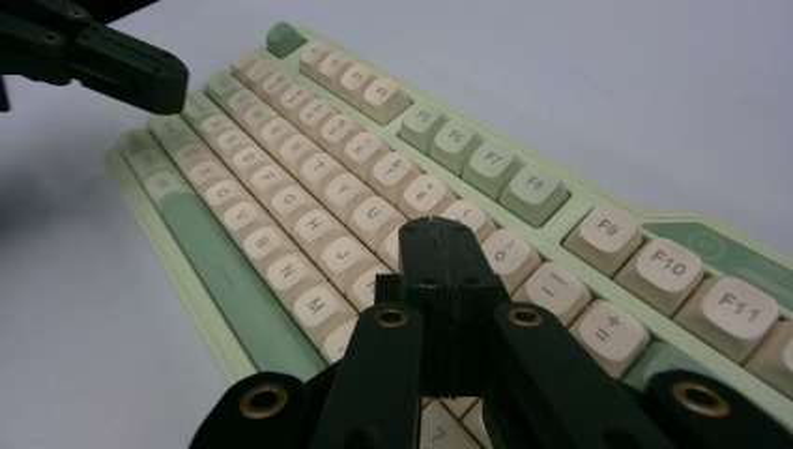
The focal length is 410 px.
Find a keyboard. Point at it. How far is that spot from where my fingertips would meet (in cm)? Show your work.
Where the fingertips would meet: pixel (427, 247), depth ≈ 11.2 cm
Keyboard: pixel (309, 154), depth ≈ 18.2 cm
Ahead = object depth - fingertip depth = 18.2 - 11.2 = 7.0 cm
Right of the fingertips ≈ -4.7 cm
Down from the fingertips ≈ -3.8 cm
Straight-line distance = √(ahead² + right² + down²) = √(7.0² + (-4.7)² + (-3.8)²) = 9.2 cm
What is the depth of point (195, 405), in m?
0.154
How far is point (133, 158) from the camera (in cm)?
20.8
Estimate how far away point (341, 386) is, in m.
0.053
